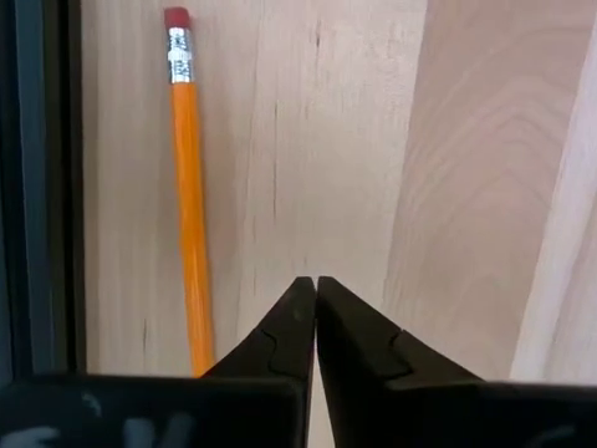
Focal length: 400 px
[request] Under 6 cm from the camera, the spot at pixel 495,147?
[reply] no
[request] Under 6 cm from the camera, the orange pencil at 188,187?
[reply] no
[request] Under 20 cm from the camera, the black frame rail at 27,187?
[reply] yes
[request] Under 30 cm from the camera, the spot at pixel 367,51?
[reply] yes
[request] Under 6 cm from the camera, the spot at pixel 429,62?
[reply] no
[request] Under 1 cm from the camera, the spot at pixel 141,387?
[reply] no
